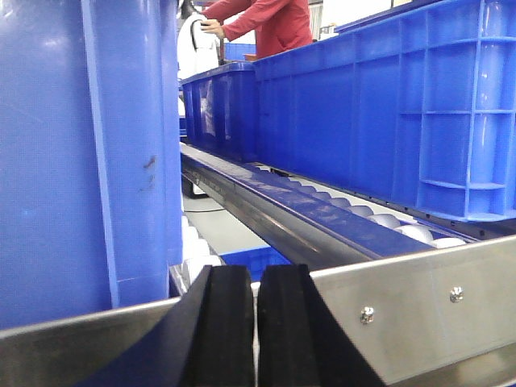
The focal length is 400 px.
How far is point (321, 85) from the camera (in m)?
0.462
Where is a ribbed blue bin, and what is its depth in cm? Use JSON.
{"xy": [393, 110], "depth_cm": 35.0}
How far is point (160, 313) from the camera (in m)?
0.181
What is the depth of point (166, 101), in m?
0.202
